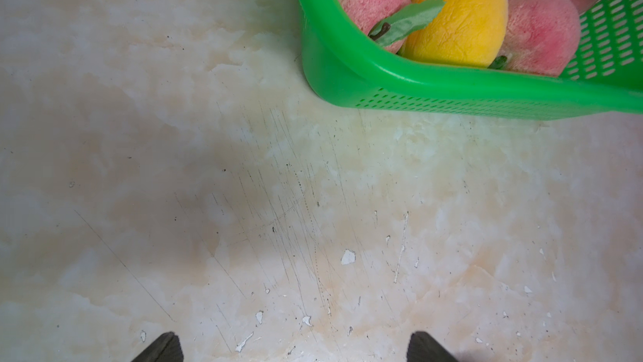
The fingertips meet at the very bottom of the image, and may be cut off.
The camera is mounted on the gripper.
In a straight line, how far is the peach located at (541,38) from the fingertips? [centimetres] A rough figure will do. Approximately 27 cm.
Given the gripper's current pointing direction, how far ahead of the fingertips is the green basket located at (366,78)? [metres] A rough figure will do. Approximately 0.07 m.
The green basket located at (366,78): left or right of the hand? Right.
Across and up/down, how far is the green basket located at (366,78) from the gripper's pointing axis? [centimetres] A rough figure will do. 4 cm to the right; 8 cm up.
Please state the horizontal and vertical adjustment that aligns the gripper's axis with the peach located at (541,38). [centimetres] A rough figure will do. 19 cm to the right; 10 cm up.
